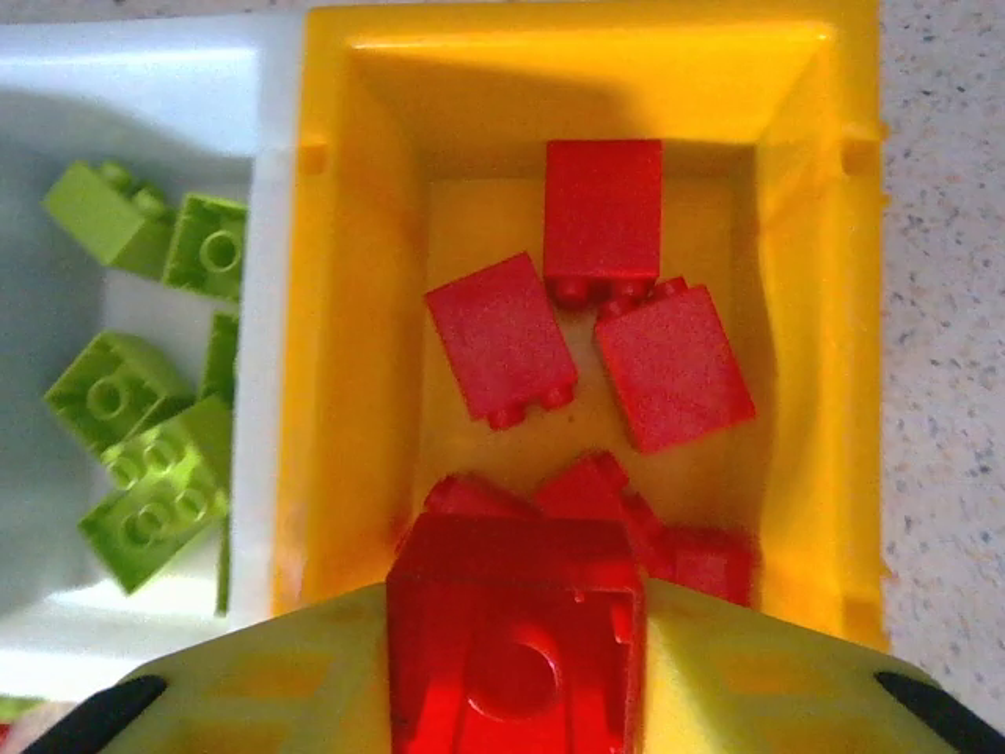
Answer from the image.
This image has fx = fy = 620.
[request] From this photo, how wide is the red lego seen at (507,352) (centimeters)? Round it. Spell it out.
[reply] Three centimetres
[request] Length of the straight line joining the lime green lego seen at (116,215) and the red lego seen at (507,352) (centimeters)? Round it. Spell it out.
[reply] Thirteen centimetres
